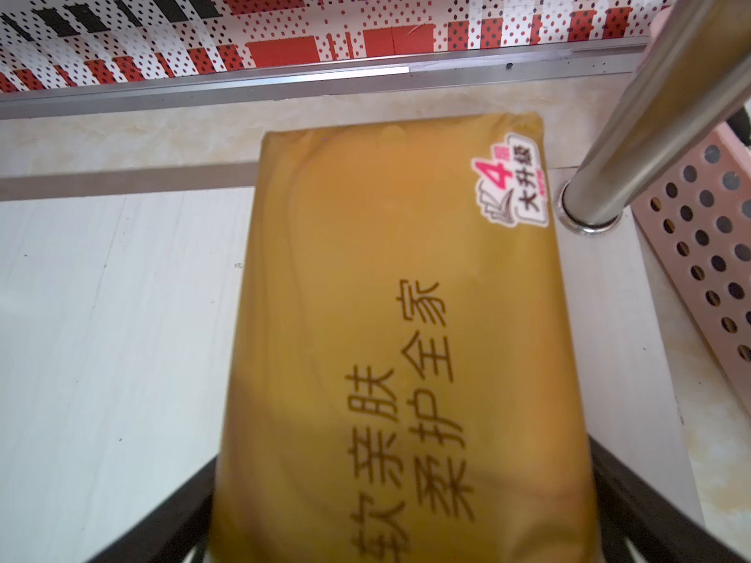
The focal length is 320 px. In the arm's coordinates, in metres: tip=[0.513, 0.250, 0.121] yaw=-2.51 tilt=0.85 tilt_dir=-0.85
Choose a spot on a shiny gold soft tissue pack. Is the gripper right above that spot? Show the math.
Shiny gold soft tissue pack: pixel (393, 317)
Where the gripper would land: (407, 456)
Error right in the picture ≈ 0.000 m
Error up in the picture ≈ 0.029 m
Picture right, in the arm's axes = (cos(yaw), sin(yaw)) = (cos(-2.51), sin(-2.51)) = (-0.807, -0.590)
Picture up, in the arm's axes = (-sin(yaw), cos(yaw)) = (0.590, -0.807)
Move = error right × picture right + error up × picture up = 0.000 × (-0.807, -0.590) + 0.029 × (0.590, -0.807) = (0.017, -0.023) m
Goal = tip + move = (0.513, 0.250) + (0.017, -0.023) = (0.530, 0.227) m
Distance to move = √(0.017² + (-0.023)²) = 0.029 m
Lined up (within 0.02 m)? 0.029 ≥ 0.02, so no
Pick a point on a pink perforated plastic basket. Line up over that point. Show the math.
Pink perforated plastic basket: pixel (742, 301)
Where the gripper would land: (407, 456)
Error right in the picture ≈ 0.166 m
Error up in the picture ≈ 0.062 m
Picture right, in the arm's axes = (cos(yaw), sin(yaw)) = (cos(-2.51), sin(-2.51)) = (-0.807, -0.590)
Picture up, in the arm's axes = (-sin(yaw), cos(yaw)) = (0.590, -0.807)
Move = error right × picture right + error up × picture up = 0.166 × (-0.807, -0.590) + 0.062 × (0.590, -0.807) = (-0.097, -0.148) m
Goal = tip + move = (0.513, 0.250) + (-0.097, -0.148) = (0.416, 0.102) m
Distance to move = √((-0.097)² + (-0.148)²) = 0.177 m
Lined up before moving (within 0.02 m)? 0.177 ≥ 0.02, so no
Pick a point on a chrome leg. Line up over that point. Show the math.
Chrome leg: pixel (660, 106)
Where the gripper would land: (407, 456)
Error right in the picture ≈ 0.078 m
Error up in the picture ≈ 0.091 m
Picture right, in the arm's axes = (cos(yaw), sin(yaw)) = (cos(-2.51), sin(-2.51)) = (-0.807, -0.590)
Picture up, in the arm's axes = (-sin(yaw), cos(yaw)) = (0.590, -0.807)
Move = error right × picture right + error up × picture up = 0.078 × (-0.807, -0.590) + 0.091 × (0.590, -0.807) = (-0.009, -0.119) m
Goal = tip + move = (0.513, 0.250) + (-0.009, -0.119) = (0.504, 0.131) m
Distance to move = √((-0.009)² + (-0.119)²) = 0.119 m
Lined up before moving (within 0.02 m)? 0.119 ≥ 0.02, so no
